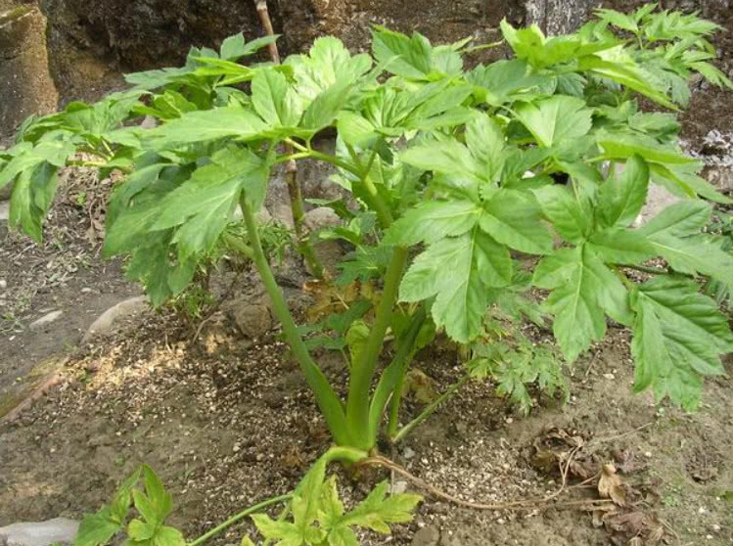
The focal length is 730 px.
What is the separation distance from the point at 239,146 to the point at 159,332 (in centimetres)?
165

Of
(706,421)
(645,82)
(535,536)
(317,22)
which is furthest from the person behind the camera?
(317,22)

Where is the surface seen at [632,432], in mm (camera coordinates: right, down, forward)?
(810, 484, 2232)

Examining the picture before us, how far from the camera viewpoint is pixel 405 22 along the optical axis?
3438 mm

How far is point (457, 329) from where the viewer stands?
1220 millimetres

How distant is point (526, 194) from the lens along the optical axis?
1.28 metres

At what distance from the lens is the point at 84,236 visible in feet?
14.5

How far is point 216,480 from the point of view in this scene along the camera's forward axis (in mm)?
2176

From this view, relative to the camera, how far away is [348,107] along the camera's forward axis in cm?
137

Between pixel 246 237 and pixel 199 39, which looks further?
pixel 199 39

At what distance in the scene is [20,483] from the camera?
2.36m

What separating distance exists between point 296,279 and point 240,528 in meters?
1.21

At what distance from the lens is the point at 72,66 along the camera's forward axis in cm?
481

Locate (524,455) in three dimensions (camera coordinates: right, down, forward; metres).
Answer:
(0.46, 0.54, 2.16)

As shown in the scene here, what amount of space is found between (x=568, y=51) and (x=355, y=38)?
7.27ft

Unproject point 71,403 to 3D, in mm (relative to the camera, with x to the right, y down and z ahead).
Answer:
(-1067, 473, 2660)

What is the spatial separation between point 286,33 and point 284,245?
1.35 metres

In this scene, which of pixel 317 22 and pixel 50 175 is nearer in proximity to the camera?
pixel 50 175

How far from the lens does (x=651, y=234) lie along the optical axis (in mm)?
1332

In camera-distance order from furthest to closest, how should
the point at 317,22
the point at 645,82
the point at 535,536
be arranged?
the point at 317,22 → the point at 535,536 → the point at 645,82

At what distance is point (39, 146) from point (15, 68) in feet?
16.4

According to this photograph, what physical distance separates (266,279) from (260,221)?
1597 millimetres

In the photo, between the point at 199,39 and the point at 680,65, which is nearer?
the point at 680,65
